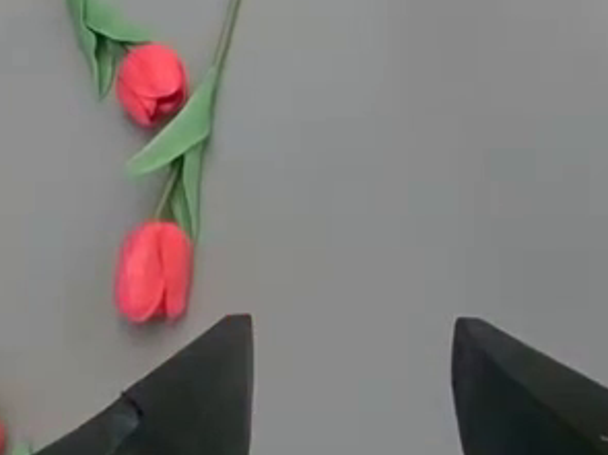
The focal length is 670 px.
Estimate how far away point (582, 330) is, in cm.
26.1
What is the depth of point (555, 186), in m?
0.30
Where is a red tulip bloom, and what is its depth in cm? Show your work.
Pixel: (153, 283)
Edges: (153, 221), (153, 316)
Apparent size = 316 − 221 = 95 px
True size ≈ 4.1 cm
Distance from the camera = focal length × true size / apparent size = 670 × 4.1 / 95 = 28.9 cm
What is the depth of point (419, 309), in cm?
27.7
